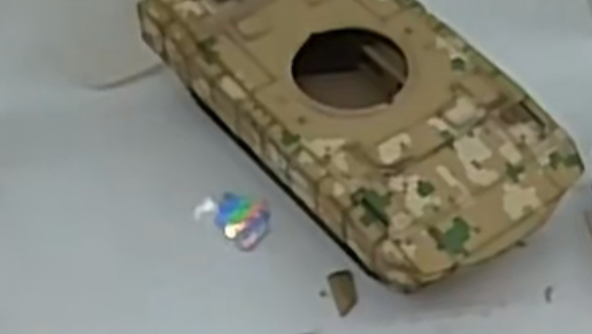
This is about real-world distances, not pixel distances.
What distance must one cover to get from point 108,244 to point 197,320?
28 millimetres

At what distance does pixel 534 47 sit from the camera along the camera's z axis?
30.4cm

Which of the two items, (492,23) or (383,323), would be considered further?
(492,23)

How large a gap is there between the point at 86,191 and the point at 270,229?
42 millimetres

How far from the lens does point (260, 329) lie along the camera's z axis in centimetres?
25.3

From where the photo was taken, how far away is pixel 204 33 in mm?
274

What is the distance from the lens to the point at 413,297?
256 mm

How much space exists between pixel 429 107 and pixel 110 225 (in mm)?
73

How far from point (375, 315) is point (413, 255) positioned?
2.2 cm

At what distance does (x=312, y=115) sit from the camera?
0.257m

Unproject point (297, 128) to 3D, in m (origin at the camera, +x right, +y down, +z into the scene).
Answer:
(0.000, -0.008, 0.255)

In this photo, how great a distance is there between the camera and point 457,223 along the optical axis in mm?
242

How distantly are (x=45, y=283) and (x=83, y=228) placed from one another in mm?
16

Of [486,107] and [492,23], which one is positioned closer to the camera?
[486,107]

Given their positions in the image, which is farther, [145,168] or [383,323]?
[145,168]

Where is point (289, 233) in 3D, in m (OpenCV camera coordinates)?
(-0.001, 0.014, 0.268)

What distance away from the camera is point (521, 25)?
1.014ft

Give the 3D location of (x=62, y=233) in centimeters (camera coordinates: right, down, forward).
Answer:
(-5.0, 1.4, 27.1)

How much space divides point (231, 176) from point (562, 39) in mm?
90

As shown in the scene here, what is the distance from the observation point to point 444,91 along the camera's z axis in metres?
0.261

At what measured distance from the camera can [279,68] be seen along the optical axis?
0.875 ft
